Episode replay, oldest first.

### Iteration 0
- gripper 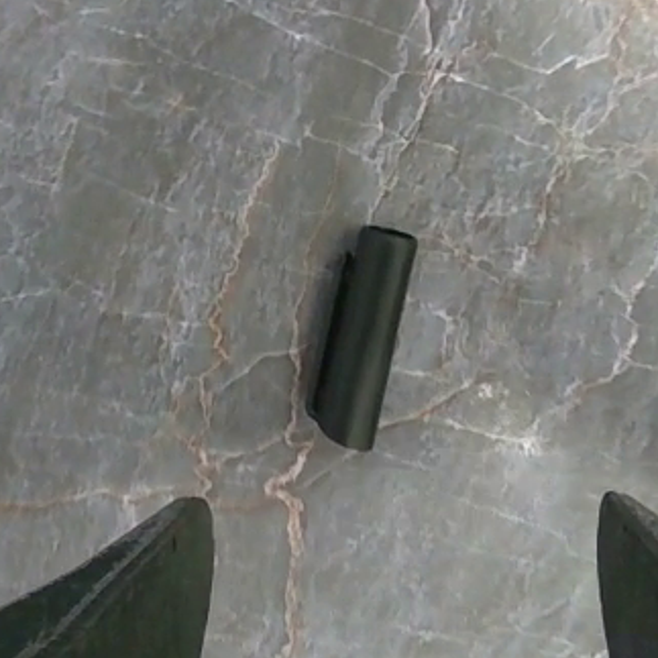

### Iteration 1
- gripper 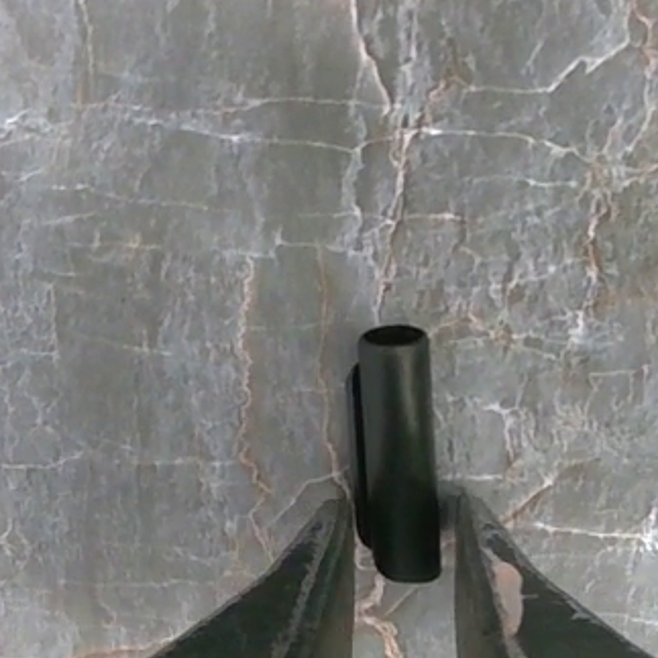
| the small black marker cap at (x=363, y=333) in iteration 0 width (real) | 0.013 m |
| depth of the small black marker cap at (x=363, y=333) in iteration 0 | 0.163 m |
